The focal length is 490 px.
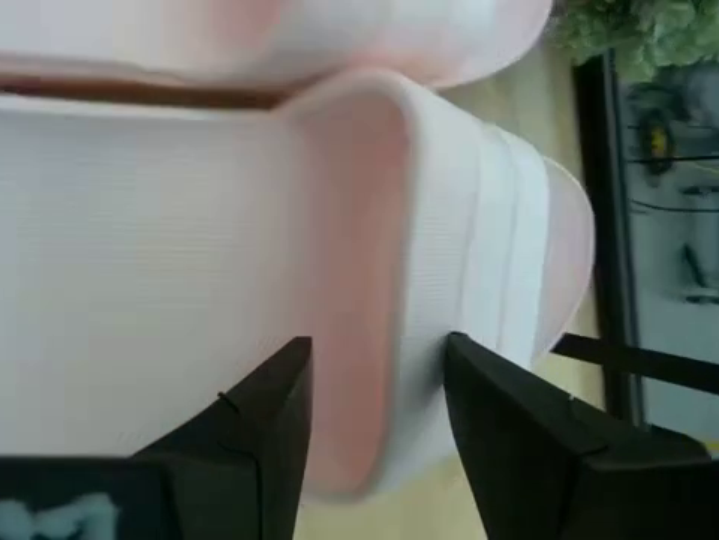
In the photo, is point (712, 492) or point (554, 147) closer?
point (712, 492)

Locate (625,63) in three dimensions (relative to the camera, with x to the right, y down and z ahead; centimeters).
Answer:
(11.1, -8.6, 20.9)

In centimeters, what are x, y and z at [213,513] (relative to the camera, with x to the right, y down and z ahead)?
(-1.3, 2.2, 4.3)

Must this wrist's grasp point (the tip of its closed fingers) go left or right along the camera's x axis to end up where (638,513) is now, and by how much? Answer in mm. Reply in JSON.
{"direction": "right", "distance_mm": 24}

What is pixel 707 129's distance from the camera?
2.108 m

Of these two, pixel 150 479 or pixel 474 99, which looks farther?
pixel 474 99

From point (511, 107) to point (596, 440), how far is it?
24.7cm

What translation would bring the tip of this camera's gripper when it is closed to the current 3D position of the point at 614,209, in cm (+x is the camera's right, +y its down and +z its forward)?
(15.8, -5.8, 20.8)

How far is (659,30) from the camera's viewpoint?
19.5 centimetres

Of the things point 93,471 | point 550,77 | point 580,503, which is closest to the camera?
point 93,471

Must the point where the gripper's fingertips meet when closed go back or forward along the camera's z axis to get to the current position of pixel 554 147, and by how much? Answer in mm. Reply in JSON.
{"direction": "forward", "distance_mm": 192}

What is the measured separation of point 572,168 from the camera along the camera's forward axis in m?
0.312

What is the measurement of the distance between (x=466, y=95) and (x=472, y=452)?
20.6 centimetres

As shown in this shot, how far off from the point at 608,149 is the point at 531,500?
0.961 feet

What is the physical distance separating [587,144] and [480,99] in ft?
0.316

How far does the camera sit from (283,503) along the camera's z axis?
7.4 centimetres

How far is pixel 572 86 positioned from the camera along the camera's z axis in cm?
30.7

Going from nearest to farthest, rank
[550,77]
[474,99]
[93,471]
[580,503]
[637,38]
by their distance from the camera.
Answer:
[93,471], [580,503], [637,38], [474,99], [550,77]

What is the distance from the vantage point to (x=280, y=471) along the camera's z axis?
71 mm

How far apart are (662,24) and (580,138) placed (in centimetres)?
12.4

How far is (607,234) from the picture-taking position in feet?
1.059

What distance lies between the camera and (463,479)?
0.270 meters

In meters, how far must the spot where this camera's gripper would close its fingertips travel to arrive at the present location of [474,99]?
0.190

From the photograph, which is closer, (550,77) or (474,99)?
(474,99)

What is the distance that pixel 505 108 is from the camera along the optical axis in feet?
0.893

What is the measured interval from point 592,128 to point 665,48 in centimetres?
10.5

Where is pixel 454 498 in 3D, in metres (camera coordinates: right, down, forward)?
(0.051, 0.125, 0.267)
